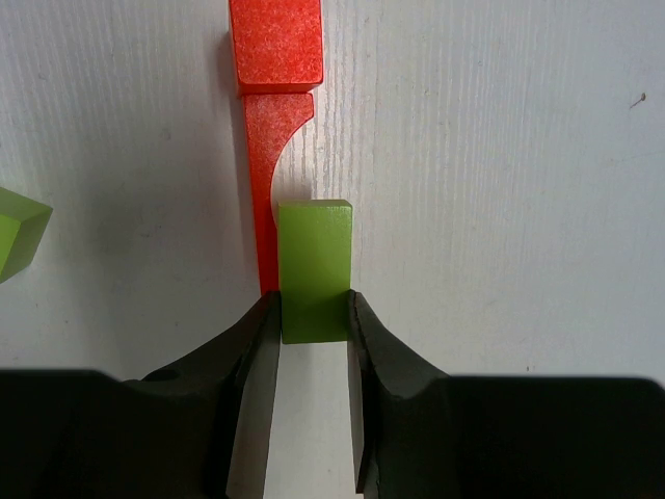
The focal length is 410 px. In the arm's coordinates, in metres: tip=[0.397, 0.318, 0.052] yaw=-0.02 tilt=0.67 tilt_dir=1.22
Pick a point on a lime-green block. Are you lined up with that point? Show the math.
Lime-green block: pixel (314, 270)
Going straight down, the gripper lands at: (315, 300)
Error right in the picture ≈ -0.001 m
Error up in the picture ≈ 0.014 m
Picture right, in the arm's axes = (cos(yaw), sin(yaw)) = (cos(-0.02), sin(-0.02)) = (1.000, -0.020)
Picture up, in the arm's axes = (-sin(yaw), cos(yaw)) = (0.020, 1.000)
Move = error right × picture right + error up × picture up = -0.001 × (1.000, -0.020) + 0.014 × (0.020, 1.000) = (-0.001, 0.014) m
Goal = tip + move = (0.397, 0.318) + (-0.001, 0.014) = (0.396, 0.332) m
Length of the move = √((-0.001)² + 0.014²) = 0.014 m
Lined up (within 0.02 m)? 0.014 < 0.02, so yes
